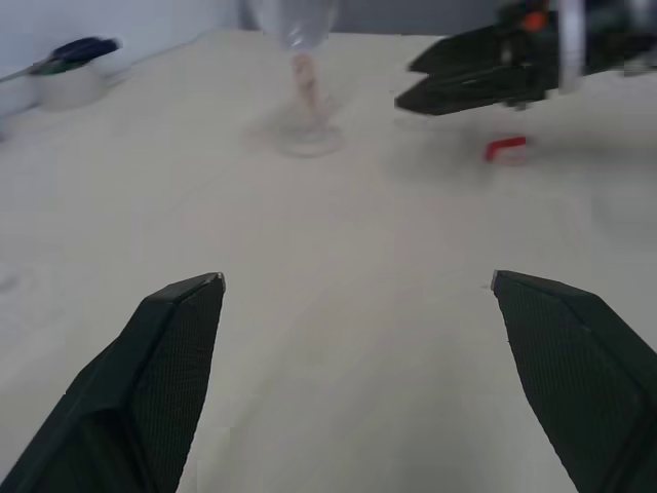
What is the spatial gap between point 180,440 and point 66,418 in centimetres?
2.3

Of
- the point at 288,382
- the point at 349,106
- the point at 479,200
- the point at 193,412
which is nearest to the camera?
the point at 193,412

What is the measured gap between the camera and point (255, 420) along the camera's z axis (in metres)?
0.185

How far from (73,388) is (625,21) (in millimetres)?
308

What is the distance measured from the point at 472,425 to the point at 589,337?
0.099 metres

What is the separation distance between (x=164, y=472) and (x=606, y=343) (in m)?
0.075

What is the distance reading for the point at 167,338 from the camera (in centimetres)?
6.9

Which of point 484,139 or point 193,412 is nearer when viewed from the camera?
point 193,412

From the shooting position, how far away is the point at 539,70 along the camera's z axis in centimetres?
24.7

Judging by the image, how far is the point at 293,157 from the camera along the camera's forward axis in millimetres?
371

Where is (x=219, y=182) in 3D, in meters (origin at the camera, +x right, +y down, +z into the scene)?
(-0.094, -0.058, 0.350)

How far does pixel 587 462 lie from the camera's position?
6.7cm

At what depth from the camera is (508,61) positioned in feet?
0.816

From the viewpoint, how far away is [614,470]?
0.062 meters

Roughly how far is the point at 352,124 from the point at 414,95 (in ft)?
0.430

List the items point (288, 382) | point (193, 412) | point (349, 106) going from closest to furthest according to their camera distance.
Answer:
1. point (193, 412)
2. point (288, 382)
3. point (349, 106)

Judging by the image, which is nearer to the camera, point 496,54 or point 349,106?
point 496,54

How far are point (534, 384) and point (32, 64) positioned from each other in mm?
722

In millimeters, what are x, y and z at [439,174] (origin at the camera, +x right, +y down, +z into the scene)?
(91, -61, 327)

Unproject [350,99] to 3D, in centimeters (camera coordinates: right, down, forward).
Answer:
(2.6, -16.8, 45.1)

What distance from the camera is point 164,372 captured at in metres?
0.067

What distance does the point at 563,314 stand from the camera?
7.4cm

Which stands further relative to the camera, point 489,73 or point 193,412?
point 489,73
